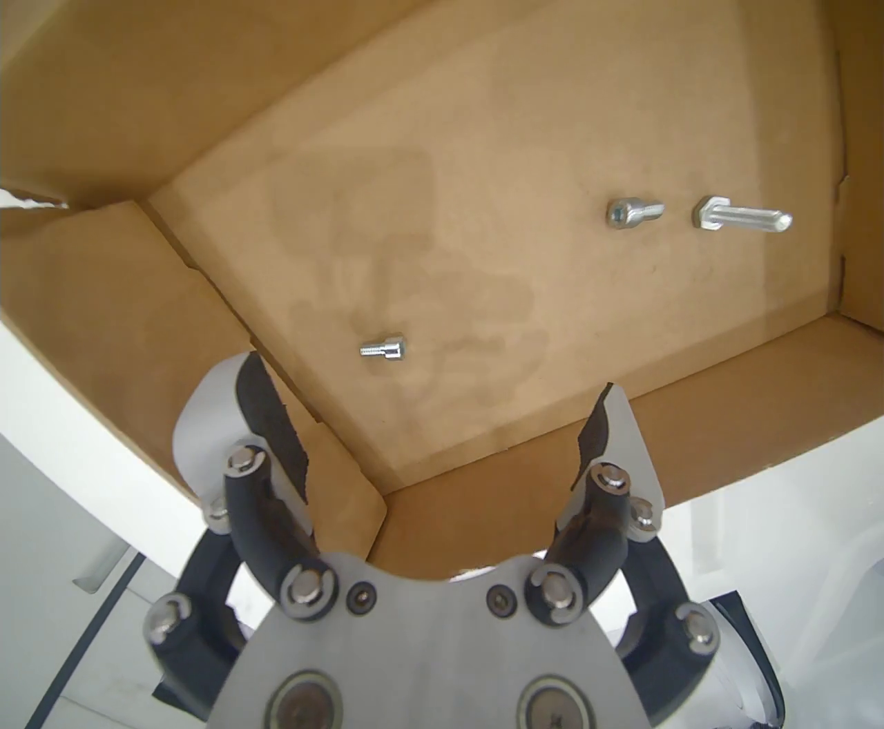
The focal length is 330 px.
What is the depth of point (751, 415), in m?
0.15
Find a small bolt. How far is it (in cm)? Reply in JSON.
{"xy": [385, 348], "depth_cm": 16.3}
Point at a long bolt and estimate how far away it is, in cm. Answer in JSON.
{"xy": [743, 217], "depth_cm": 12.1}
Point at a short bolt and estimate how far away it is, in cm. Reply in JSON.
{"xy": [633, 212], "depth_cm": 13.2}
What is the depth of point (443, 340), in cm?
16.9
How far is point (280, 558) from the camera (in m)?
0.07
